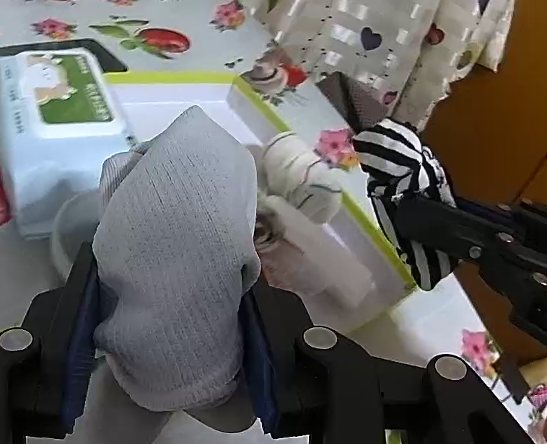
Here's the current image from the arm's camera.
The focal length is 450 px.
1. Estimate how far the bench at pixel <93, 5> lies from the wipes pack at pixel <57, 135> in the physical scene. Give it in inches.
It's about 15.4 in.
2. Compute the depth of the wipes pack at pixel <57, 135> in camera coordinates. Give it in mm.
I'd estimate 236 mm.
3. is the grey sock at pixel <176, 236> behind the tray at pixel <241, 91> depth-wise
No.
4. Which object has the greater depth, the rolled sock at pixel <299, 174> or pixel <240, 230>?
The rolled sock at pixel <299, 174>, by depth.
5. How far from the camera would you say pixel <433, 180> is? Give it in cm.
Approximately 18.3 cm.
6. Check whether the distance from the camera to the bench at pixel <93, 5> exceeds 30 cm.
Yes.
